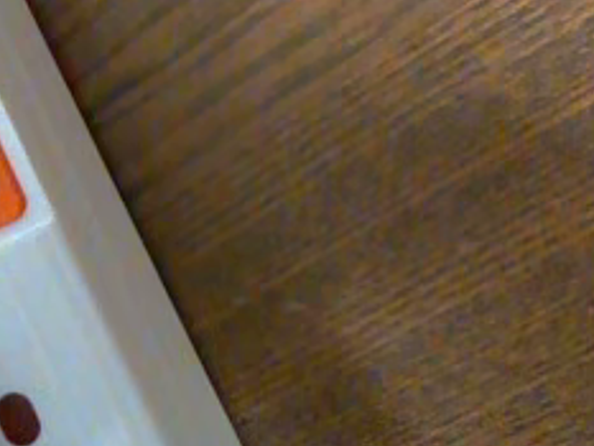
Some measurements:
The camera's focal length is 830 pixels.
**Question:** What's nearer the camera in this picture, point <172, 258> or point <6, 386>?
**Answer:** point <6, 386>

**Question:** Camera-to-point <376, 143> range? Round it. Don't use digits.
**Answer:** twelve centimetres

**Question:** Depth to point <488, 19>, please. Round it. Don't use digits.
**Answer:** eleven centimetres

